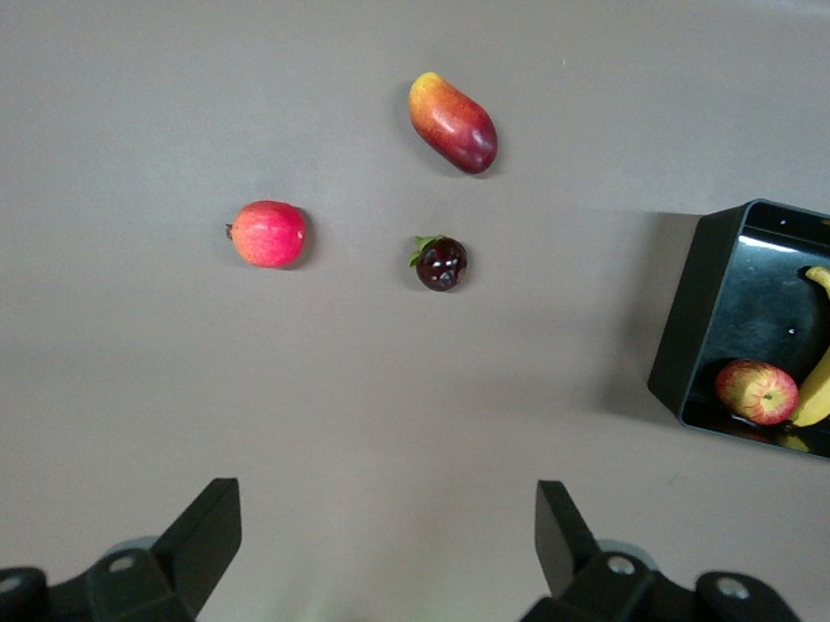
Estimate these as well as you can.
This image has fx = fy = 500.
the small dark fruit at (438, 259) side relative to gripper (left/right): right
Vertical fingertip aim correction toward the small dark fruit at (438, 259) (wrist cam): up
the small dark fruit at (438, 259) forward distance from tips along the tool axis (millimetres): 398
